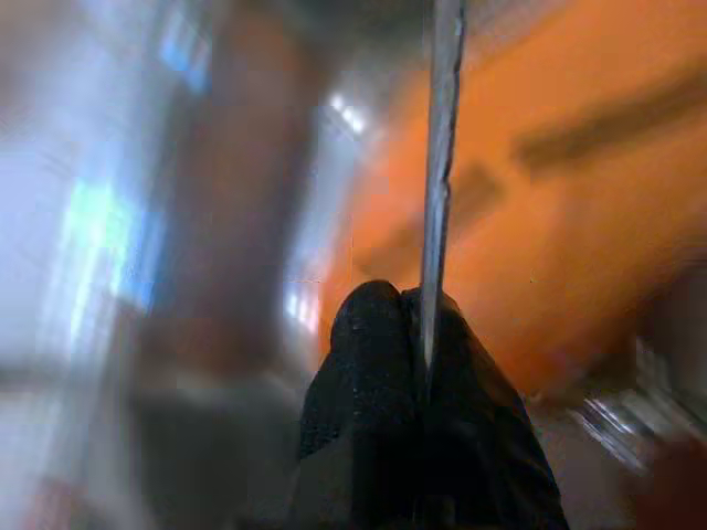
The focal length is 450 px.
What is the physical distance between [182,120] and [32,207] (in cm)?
15.2

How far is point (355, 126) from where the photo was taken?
1.221 feet

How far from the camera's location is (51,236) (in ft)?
1.189

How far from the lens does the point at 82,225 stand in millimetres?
367

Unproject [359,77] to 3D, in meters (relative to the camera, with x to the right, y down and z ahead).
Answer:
(0.001, -0.156, 0.363)

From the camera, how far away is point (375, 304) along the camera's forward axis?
0.259 feet

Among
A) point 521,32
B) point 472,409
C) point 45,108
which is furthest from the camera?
point 45,108

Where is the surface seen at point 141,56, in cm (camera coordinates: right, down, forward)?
(-17.9, -17.5, 36.3)

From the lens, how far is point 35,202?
35.5 centimetres

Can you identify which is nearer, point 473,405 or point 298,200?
point 473,405

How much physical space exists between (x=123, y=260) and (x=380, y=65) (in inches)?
9.79

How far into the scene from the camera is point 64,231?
0.367m

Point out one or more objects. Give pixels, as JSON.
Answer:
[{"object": "thin metal strip", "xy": [442, 166]}]

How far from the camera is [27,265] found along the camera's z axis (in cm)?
35.4

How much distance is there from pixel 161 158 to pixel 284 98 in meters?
0.106

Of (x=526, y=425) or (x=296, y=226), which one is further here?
(x=296, y=226)

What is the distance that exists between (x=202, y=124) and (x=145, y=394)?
0.194 meters

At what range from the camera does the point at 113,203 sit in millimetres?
353
